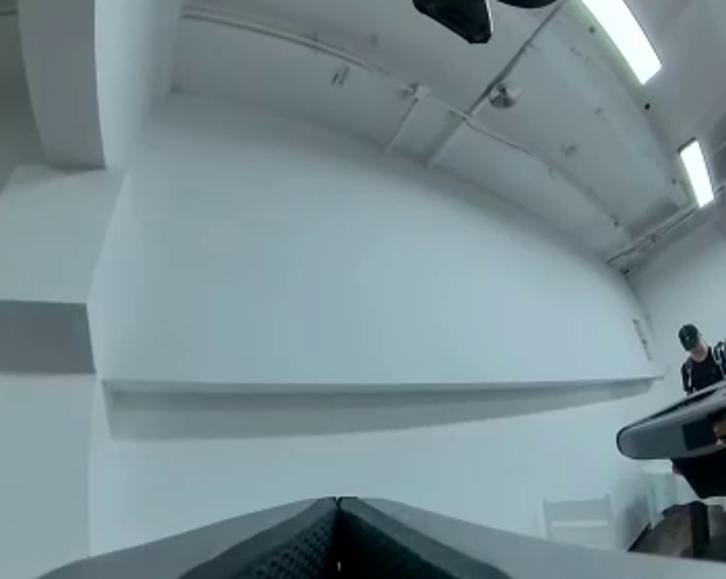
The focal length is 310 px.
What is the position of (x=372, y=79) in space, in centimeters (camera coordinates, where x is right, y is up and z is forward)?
(7.3, 128.3, 179.0)

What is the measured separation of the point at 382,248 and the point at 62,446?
1445 mm

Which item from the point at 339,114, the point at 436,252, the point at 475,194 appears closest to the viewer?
the point at 436,252

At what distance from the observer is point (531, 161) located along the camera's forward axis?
2405 millimetres

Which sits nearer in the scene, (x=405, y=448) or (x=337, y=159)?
(x=405, y=448)

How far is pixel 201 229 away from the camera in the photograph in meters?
1.115

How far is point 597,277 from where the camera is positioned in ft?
10.340

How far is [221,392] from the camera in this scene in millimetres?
936

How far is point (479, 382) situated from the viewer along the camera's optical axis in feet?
4.459

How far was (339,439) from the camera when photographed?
1.067 m

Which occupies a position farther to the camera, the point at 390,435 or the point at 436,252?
the point at 436,252

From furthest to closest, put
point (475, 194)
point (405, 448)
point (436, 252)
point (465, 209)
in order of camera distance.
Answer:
point (475, 194)
point (465, 209)
point (436, 252)
point (405, 448)

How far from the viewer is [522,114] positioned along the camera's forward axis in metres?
2.246

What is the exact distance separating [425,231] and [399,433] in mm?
1120

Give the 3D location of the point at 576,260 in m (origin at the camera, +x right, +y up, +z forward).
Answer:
(2.203, 0.363, 2.991)

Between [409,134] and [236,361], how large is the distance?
1.941 m

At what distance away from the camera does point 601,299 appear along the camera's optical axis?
286.3cm

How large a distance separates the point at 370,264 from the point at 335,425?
71.8 centimetres

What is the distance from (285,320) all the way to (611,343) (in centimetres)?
296.1

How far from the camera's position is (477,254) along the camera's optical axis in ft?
6.416

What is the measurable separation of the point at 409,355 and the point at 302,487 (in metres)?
0.655

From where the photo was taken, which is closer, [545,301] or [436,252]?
[436,252]

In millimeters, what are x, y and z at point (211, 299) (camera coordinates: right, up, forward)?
(-505, -23, 979)
